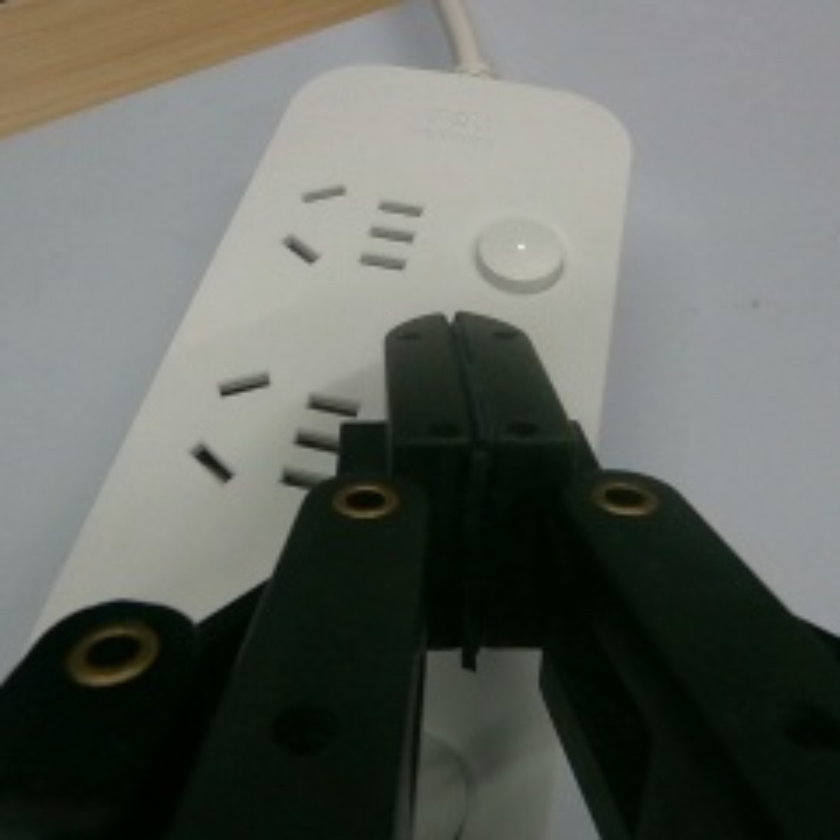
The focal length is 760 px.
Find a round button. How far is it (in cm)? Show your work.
Location: (519, 257)
Opposite edges: (477, 255), (561, 255)
Span in the image = 561 - 477 = 84 px
Physical span ≈ 1.4 cm
Distance from the camera = focal length × physical span / span in the image = 760 × 1.4 / 84 = 12.7 cm
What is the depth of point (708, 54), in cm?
21.1
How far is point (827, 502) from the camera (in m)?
0.141
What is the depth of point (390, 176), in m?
0.137
